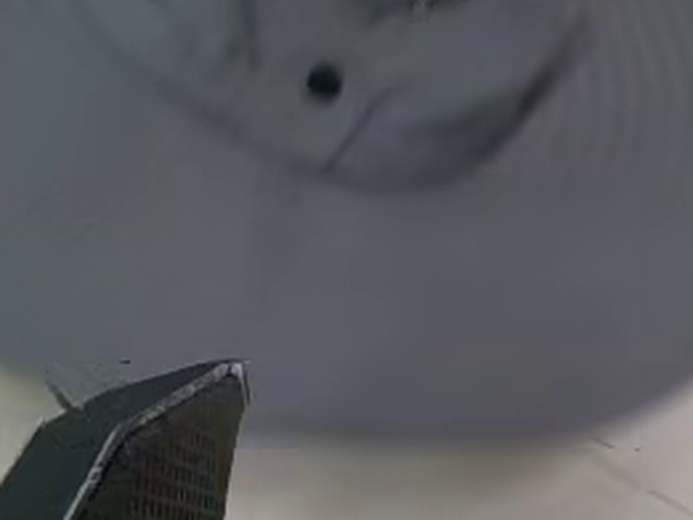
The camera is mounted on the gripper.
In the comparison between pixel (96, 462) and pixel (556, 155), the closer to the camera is pixel (96, 462).
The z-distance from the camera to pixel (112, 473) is 7.4 cm.
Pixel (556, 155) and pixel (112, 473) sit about 17.1 cm from each other.
